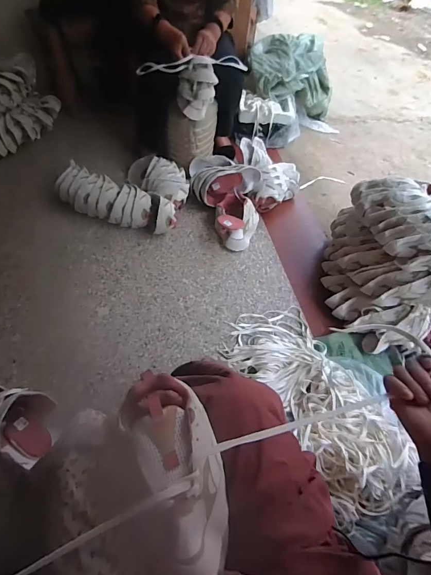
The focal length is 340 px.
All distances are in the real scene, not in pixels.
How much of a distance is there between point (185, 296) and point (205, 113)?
683mm

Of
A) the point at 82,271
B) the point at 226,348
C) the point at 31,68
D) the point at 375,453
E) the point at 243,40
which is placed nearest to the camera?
the point at 375,453

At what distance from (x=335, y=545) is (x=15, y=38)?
2.343 metres

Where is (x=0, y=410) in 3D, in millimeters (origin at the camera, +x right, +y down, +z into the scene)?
(-489, 276, 785)

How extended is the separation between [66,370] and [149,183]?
0.722 m

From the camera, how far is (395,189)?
981 mm

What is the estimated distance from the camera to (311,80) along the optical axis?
5.613 ft

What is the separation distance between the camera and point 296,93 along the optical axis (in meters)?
1.642

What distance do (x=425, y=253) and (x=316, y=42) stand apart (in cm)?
170.0

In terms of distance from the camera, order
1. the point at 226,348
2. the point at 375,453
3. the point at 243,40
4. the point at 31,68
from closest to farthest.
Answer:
the point at 375,453
the point at 226,348
the point at 31,68
the point at 243,40

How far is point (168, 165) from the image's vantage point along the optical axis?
1.280 metres

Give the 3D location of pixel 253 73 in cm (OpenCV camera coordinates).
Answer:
(18.1, -104.7, 159.1)

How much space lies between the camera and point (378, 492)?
0.824 meters

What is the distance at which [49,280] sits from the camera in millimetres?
1125

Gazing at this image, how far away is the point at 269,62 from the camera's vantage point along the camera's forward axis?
1.611 meters

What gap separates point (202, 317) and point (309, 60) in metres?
1.505

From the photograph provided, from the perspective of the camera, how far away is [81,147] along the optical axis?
1.532 metres

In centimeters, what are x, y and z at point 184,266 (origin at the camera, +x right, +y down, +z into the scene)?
(-11.1, -7.6, 119.4)

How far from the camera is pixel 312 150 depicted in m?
1.614

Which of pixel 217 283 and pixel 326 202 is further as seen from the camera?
pixel 326 202

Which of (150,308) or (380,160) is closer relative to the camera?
(150,308)

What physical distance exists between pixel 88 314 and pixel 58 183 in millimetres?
530

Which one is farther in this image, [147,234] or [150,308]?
[147,234]
